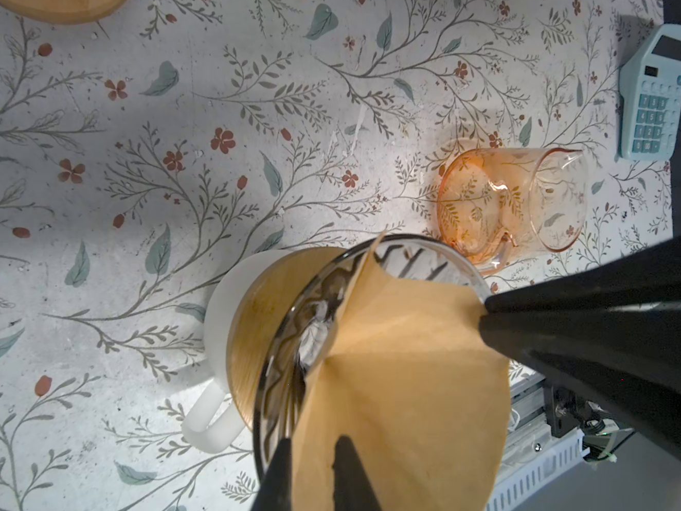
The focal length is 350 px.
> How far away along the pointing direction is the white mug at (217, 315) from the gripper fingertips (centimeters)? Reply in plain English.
It's 12.7 cm.
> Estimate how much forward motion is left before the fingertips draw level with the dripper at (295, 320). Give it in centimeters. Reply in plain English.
Estimated 2.7 cm.
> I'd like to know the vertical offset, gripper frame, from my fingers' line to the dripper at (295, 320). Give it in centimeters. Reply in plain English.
2.3 cm up in the tool frame.
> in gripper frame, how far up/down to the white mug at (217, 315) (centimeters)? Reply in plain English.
The up/down move of the end effector in its own frame that lines it up with the white mug at (217, 315) is 4.4 cm down.
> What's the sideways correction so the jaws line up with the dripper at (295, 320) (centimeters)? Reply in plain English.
For the dripper at (295, 320): 0.4 cm to the left.
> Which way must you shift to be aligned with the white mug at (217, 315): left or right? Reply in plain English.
left
